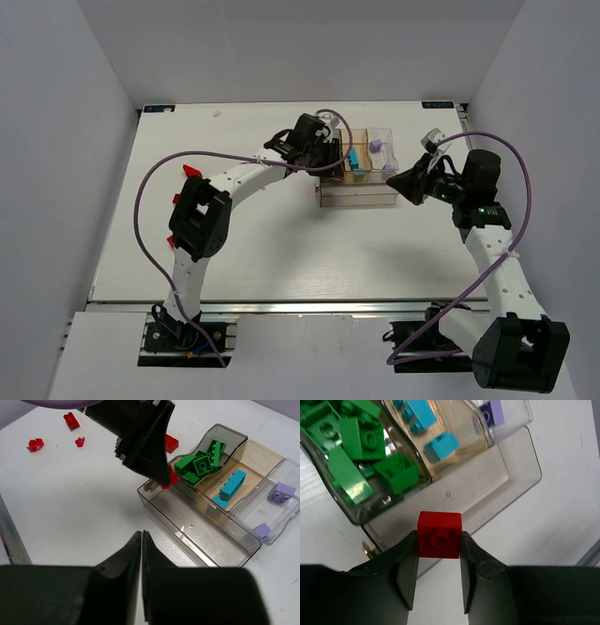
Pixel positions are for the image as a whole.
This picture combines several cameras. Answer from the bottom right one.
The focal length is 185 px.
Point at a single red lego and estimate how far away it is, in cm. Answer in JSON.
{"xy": [440, 534], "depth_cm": 13.2}
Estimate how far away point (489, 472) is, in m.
0.286
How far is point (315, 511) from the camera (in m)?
0.193
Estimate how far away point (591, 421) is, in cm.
38.3
